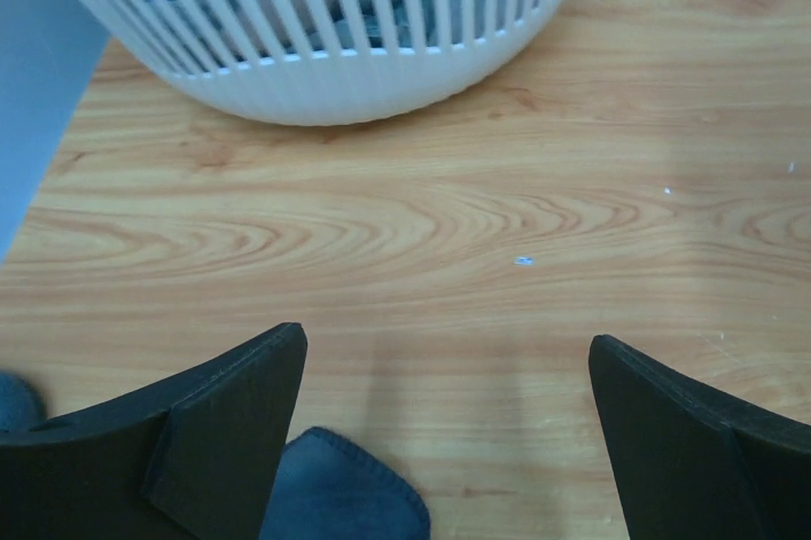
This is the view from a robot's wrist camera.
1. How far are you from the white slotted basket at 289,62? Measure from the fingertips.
Looks like 147 millimeters.
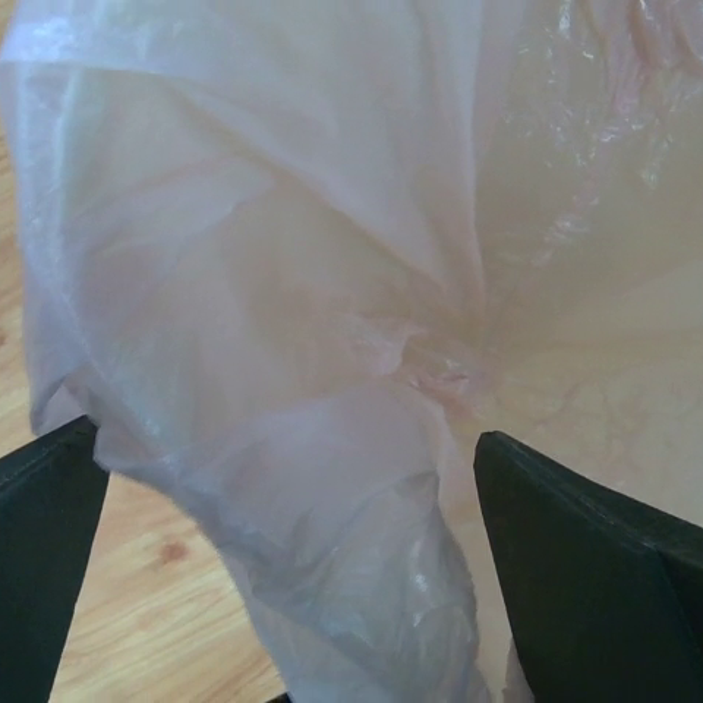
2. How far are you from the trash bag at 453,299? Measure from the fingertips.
Looks like 194 millimeters.
